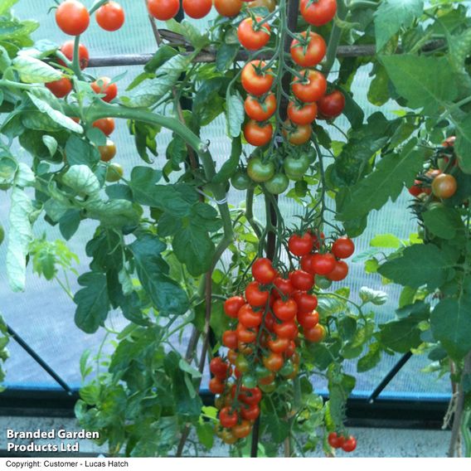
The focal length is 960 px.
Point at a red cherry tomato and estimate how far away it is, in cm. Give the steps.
Pixel: (308, 50)
Endpoints: (293, 60), (324, 41)
Size in the image = √((324 - 293)² + (60 - 41)²) = 36 px
Actual size ≈ 3.3 cm
Depth = focal length × actual size / size in the image = 960 × 3.3 / 36 = 88.0 cm
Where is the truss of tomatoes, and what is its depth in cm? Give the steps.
Pixel: (270, 331)
Endpoints: (217, 432), (322, 235)
Size in the image = √((322 - 217)² + (432 - 235)²) = 223 px
Actual size ≈ 25.1 cm
Depth = focal length × actual size / size in the image = 960 × 25.1 / 223 = 108.1 cm
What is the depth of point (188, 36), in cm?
90.9
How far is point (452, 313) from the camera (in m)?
1.007
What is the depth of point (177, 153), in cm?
101.0
